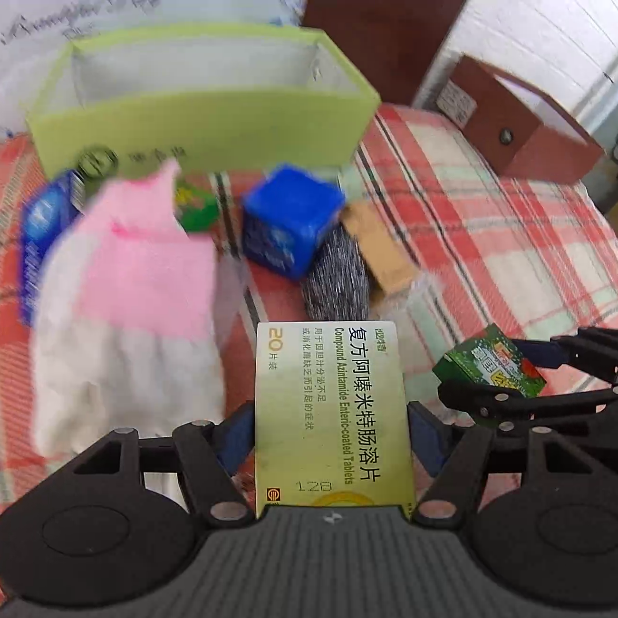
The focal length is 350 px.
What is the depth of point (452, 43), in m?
0.38
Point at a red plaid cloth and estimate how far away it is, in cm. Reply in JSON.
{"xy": [528, 258], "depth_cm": 37.0}
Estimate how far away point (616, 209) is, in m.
0.98
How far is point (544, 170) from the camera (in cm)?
43.9
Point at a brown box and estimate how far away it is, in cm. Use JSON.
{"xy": [517, 127], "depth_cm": 36.2}
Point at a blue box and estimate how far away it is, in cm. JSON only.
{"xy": [290, 211], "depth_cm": 20.8}
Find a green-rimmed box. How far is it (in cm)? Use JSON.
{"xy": [217, 97], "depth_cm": 19.7}
